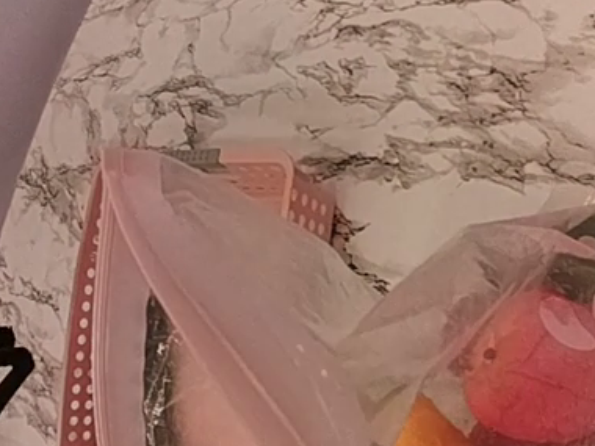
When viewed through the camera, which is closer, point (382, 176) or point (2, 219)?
point (382, 176)

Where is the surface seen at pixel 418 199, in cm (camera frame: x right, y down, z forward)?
(9.0, -1.7, 39.3)

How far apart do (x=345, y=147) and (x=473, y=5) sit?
0.16 meters

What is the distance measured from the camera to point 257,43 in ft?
1.66

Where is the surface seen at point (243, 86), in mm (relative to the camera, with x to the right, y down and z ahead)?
(-52, -129, 502)

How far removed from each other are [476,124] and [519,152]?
40 millimetres

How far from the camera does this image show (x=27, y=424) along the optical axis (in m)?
0.57

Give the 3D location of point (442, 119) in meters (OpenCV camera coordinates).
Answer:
(0.110, -0.078, 0.395)

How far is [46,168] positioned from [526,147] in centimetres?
56.9

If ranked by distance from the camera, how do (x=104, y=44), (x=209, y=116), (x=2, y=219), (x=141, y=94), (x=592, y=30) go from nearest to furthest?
(x=592, y=30) < (x=209, y=116) < (x=141, y=94) < (x=104, y=44) < (x=2, y=219)

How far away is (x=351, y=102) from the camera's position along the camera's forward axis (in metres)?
0.44

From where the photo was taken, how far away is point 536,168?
353mm

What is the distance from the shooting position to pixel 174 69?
0.56 meters

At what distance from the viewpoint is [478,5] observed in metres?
0.40

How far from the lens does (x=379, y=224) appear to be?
15.92 inches

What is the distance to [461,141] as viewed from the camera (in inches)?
15.15

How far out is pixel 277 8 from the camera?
0.50m

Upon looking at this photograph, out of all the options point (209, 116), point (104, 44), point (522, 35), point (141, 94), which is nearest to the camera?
point (522, 35)

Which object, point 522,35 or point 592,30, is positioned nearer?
point 592,30

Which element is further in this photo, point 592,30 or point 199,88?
point 199,88

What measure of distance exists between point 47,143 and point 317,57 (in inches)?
15.74

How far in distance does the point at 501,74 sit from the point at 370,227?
15.5 centimetres

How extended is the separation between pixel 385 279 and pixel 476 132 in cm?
12.8
